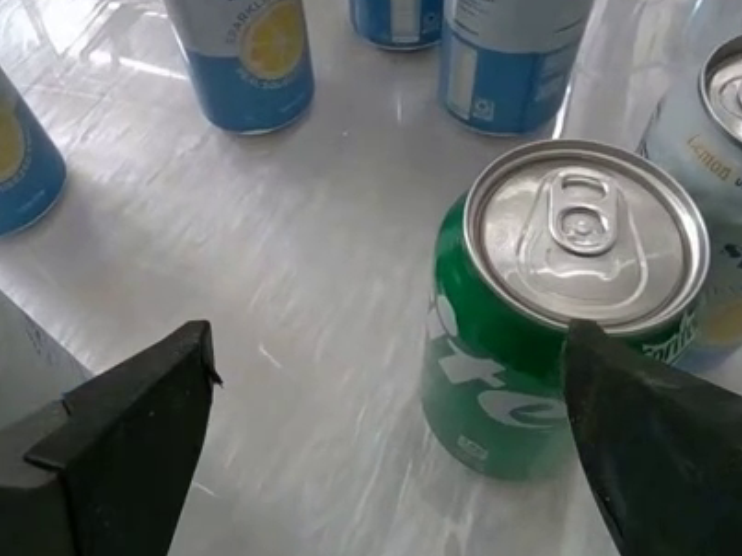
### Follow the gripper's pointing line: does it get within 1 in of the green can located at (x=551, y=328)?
no

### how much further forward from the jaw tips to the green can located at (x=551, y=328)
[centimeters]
About 2.0 cm, forward only.

